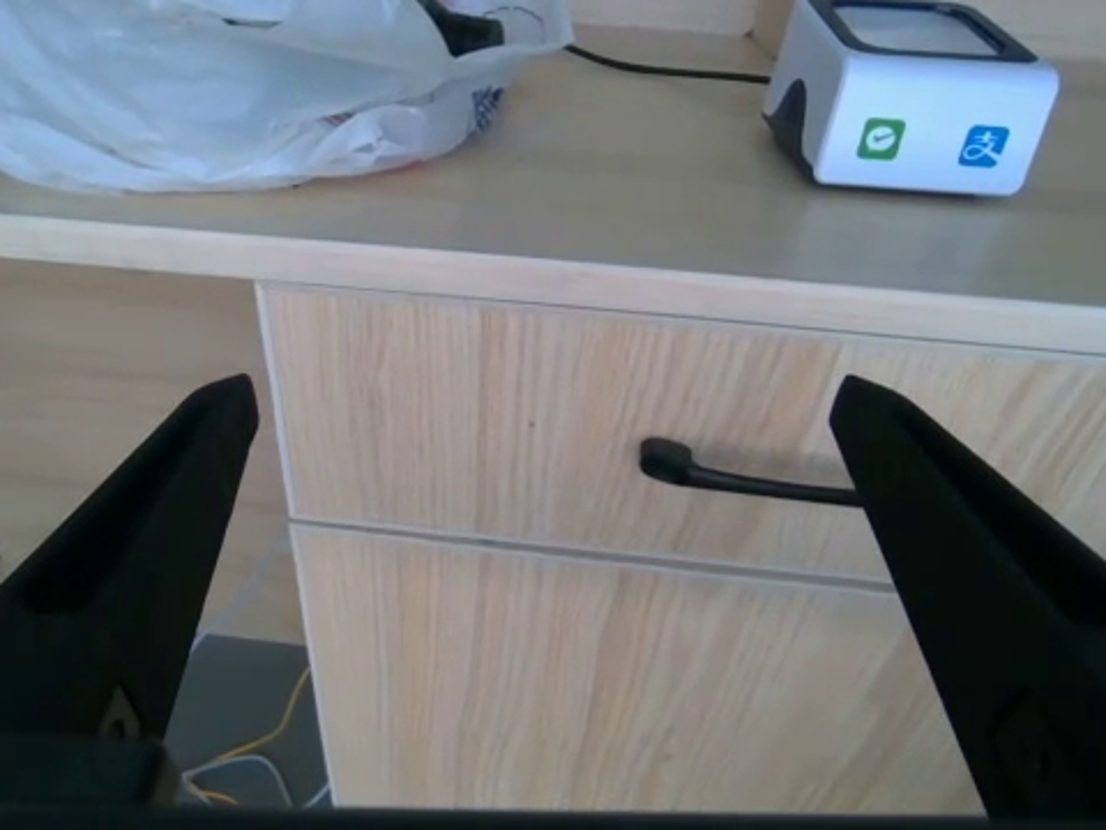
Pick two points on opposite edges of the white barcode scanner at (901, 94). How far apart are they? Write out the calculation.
True span: about 12.5 cm
Edge pixels: (771, 85), (1052, 105)
Span in the image = sqrt((1052 - 771)^2 + (105 - 85)^2) = 282 px
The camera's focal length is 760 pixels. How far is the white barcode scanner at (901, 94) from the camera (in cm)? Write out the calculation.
Distance from the camera = focal length * true span / span in the image = 760 * 12.5 / 282 = 33.7 cm
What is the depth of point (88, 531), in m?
0.090
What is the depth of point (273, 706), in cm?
111.1
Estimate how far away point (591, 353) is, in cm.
30.2
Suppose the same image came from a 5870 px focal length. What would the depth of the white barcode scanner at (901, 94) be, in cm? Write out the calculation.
Distance from the camera = focal length * true span / span in the image = 5870 * 12.5 / 282 = 260.2 cm
